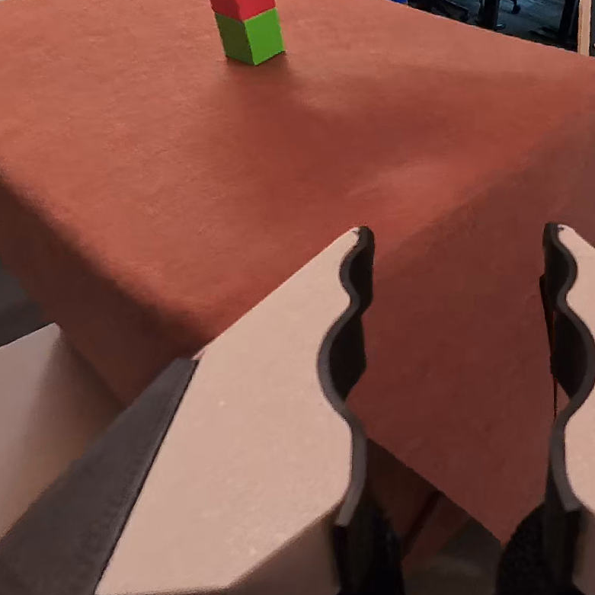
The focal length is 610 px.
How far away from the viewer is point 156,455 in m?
0.085

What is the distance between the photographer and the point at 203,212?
27.3 cm

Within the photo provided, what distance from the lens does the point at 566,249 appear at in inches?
4.37

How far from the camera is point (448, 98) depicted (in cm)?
30.8

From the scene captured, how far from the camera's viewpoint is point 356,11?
0.414m

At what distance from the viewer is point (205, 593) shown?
6.8cm

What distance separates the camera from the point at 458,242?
9.56 inches

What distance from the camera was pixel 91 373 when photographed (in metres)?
0.601

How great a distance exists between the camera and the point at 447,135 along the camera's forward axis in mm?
279

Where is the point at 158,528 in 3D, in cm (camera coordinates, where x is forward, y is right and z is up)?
(7.5, -1.4, -2.5)
